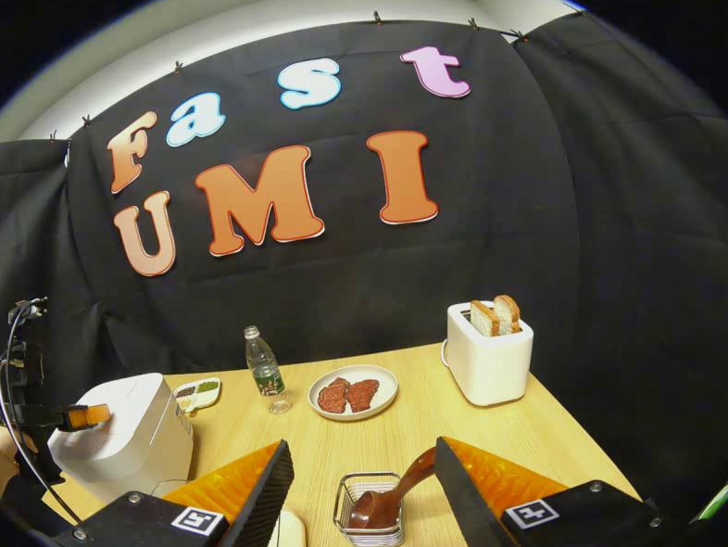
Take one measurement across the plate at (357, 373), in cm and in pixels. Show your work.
Physical size ≈ 20.1 cm
Edge pixels: (309, 404), (397, 382)
Size in the image = √((397 - 309)² + (404 - 382)²) = 91 px
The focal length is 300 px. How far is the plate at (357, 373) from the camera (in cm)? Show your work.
Distance = focal length × physical size / size in the image = 300 × 20.1 / 91 = 66.3 cm
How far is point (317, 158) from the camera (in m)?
0.70
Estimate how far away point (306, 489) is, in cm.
37.9
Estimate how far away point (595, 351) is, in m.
0.69
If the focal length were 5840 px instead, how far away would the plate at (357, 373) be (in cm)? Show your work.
Distance = focal length × physical size / size in the image = 5840 × 20.1 / 91 = 1289.9 cm
